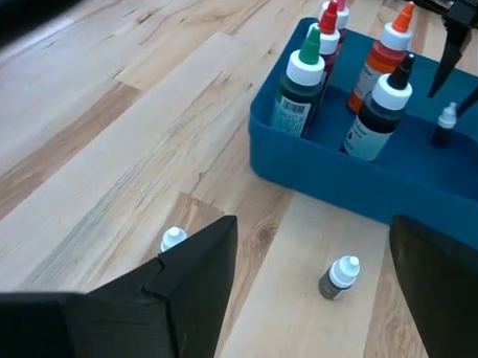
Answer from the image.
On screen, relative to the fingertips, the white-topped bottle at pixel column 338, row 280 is lower.
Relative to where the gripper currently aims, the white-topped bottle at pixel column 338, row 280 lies 0.025 m right and 0.091 m down.
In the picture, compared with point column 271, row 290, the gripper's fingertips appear higher.
